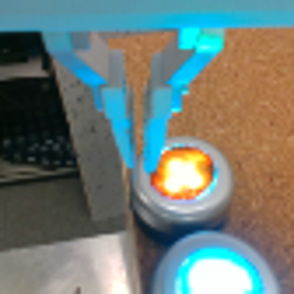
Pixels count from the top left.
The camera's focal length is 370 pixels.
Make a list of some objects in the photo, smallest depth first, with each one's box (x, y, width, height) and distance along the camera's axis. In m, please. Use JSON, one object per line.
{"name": "round silver push light", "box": [150, 231, 130, 63], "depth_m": 0.194}
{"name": "round silver push light", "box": [130, 136, 104, 98], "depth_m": 0.227}
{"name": "silver metal plate", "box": [0, 231, 133, 63], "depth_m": 0.690}
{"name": "black keyboard", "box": [0, 77, 77, 91], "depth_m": 1.756}

